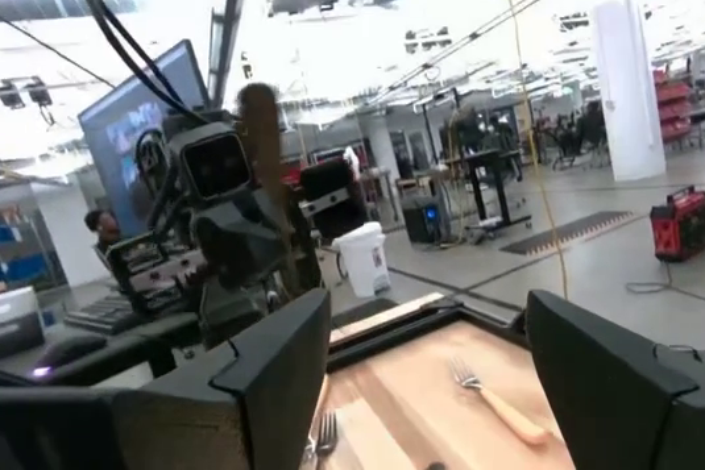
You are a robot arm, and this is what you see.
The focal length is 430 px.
Input: The silver fork at pixel <533, 435> - right of the hand or not? (yes/no)
Output: Yes.
Input: How far should I advance the hand so its fingertips are level with the silver fork at pixel <533, 435>? In inches, please.
Output: 8.8
